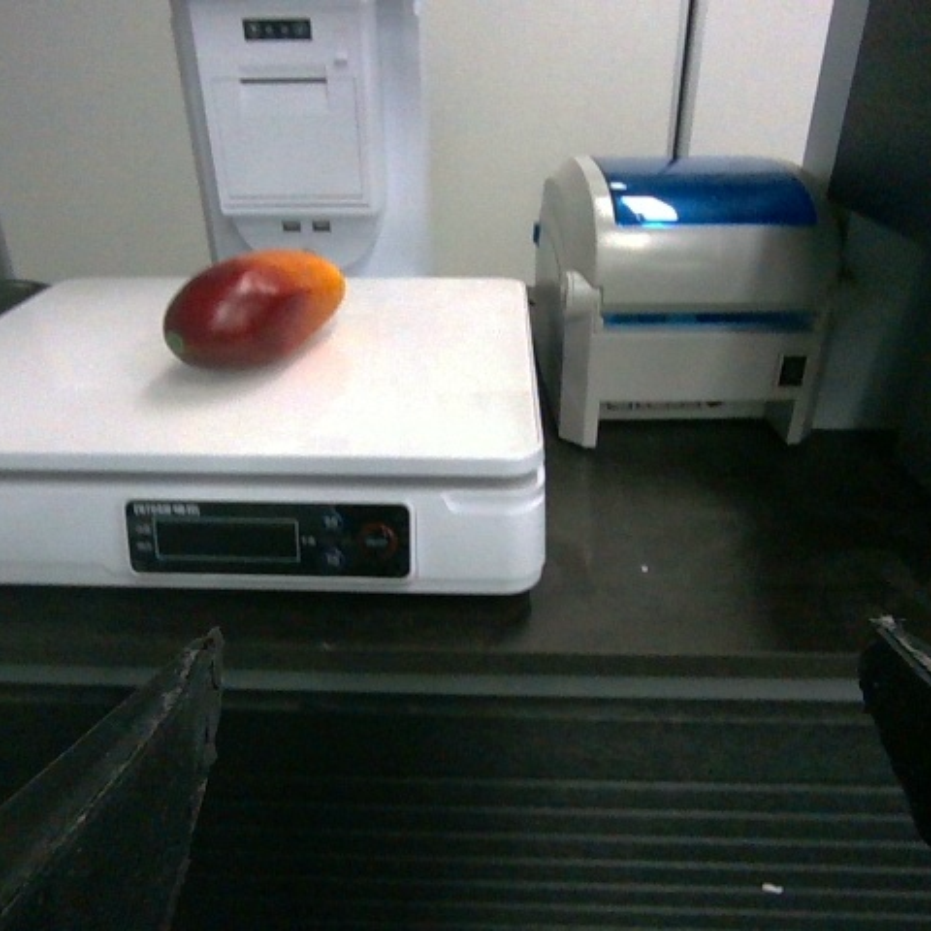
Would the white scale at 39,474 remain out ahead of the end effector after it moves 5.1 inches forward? Yes
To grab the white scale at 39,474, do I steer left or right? left
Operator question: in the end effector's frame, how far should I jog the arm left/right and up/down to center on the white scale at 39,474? Left by 8.1 inches, down by 4.2 inches
